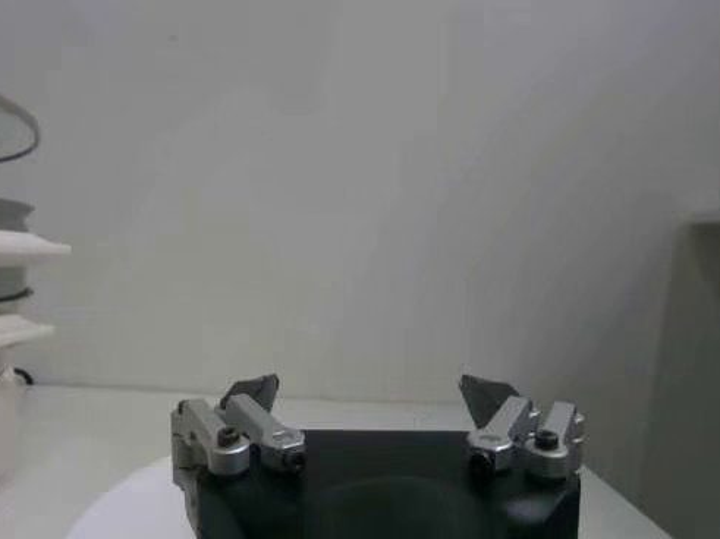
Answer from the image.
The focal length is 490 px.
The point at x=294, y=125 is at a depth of 633 millimetres.
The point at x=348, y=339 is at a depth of 654 millimetres.
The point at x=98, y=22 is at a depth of 611 millimetres.
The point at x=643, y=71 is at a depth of 669 millimetres.
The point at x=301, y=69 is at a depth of 630 millimetres.
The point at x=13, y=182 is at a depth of 612 millimetres.
